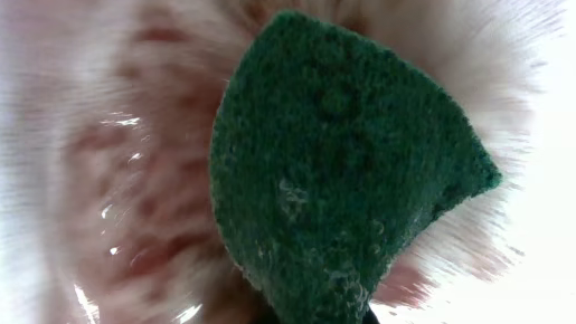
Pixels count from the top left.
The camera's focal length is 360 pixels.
> please estimate depth for the green sponge near (333, 170)
Measure in cm. Answer in a sentence.
The camera sees the green sponge near (333, 170) at a depth of 7.1 centimeters.
> Which is closer: the point at (264, 97), the point at (537, 16)? Answer in a sentence.
Comparing the point at (264, 97) and the point at (537, 16), the smaller distance from the camera belongs to the point at (264, 97).
> Would you say the point at (35, 245) lies more than 5 centimeters from where the camera is?
yes
> Give me the range from the camera to the point at (305, 315). Measure in cm. Tell me briefly.
The scene depth at the point at (305, 315) is 7.1 centimeters.
> The point at (35, 245) to the point at (305, 315), how far? Measure in cm. Answer in a sentence.
The 3D distance between the point at (35, 245) and the point at (305, 315) comes to 8.0 centimeters.
> how far away is the point at (286, 280) from the camera in this shot
Measure in cm. Tell me briefly.
The depth of the point at (286, 280) is 7.3 centimeters.
> Which of the point at (402, 110) and the point at (502, 58) is at the greater distance from the camera? Answer in a sentence.
From the camera's viewpoint, the farther of the point at (402, 110) and the point at (502, 58) is the point at (502, 58).
